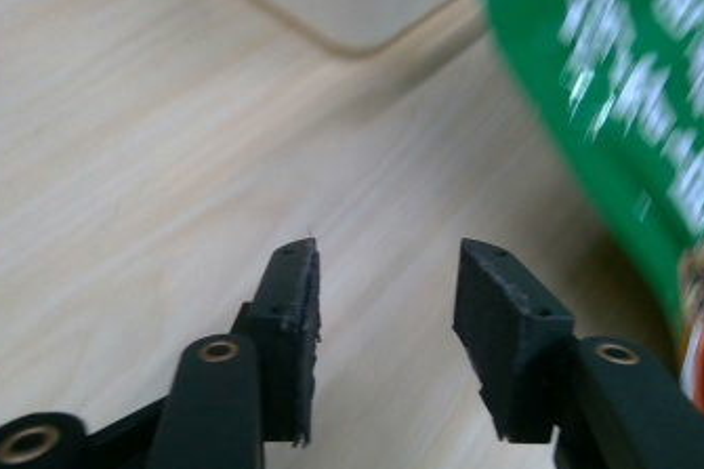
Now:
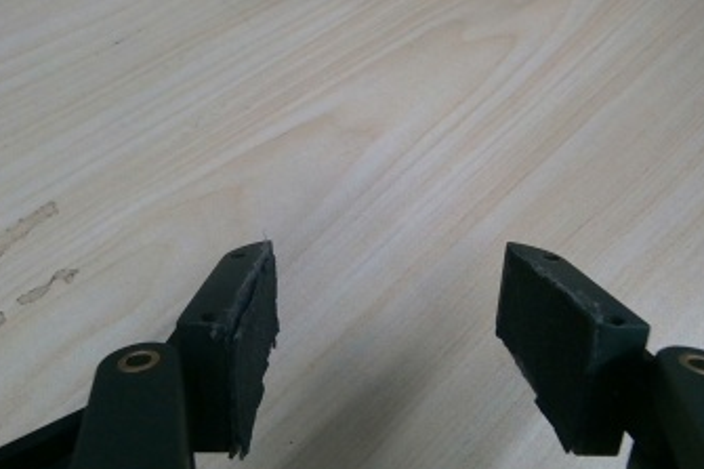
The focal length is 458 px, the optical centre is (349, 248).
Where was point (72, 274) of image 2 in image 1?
out of view
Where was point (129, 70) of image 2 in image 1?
[50, 159]
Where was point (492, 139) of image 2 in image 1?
[394, 211]
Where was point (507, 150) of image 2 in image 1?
[407, 220]
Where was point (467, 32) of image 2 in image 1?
[371, 109]
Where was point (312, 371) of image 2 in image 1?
hidden
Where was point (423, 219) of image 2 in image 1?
[331, 292]
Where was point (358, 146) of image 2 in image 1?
[271, 224]
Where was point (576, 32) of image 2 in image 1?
[468, 105]
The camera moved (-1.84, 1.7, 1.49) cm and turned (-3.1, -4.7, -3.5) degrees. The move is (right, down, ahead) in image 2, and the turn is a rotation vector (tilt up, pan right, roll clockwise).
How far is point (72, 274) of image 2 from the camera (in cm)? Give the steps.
Match in image 1: out of view, so can't triangulate
Depth: about 14.5 cm
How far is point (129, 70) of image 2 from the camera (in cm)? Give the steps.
Match in image 1: (50, 159)
Lens distortion: small
Without the rotation = (50, 159) rotated by (3.1, 4.7, 3.5) degrees = (104, 121)
Parallax in y = 121 - 70 = 51 px
Pixels from centre = 121 - 248 = -127 px
Depth = (focal length * move down - pixels from centre * move ahead) / parallax = (458 * 1.7 - (-127) * 1.49) / 51 = (778.6 - (-189.23)) / 51 = 967.83 / 51 = 19.0 cm
